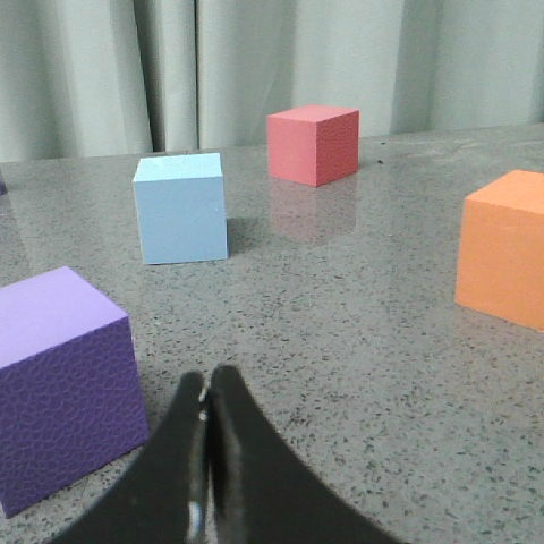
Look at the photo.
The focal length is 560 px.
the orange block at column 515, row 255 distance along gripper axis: 0.162 m.
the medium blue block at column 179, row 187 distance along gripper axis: 0.264 m.
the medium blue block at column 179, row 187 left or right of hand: Left.
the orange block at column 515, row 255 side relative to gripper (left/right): Right.
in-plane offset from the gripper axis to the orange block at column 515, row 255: Right by 0.148 m / down by 0.024 m.
